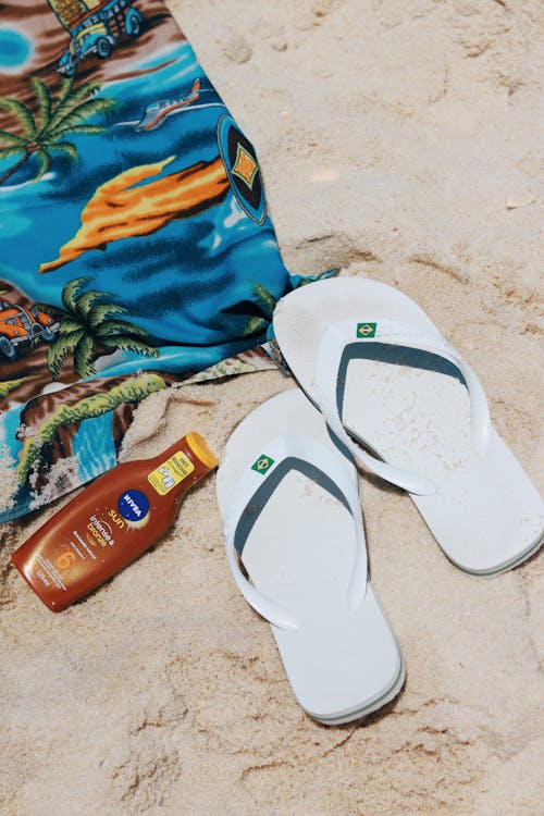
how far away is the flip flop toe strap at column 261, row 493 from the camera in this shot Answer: Somewhere near 33.5 inches.
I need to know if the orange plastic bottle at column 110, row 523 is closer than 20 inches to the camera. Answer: no
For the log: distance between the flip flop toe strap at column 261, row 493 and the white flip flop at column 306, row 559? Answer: approx 2.5 inches
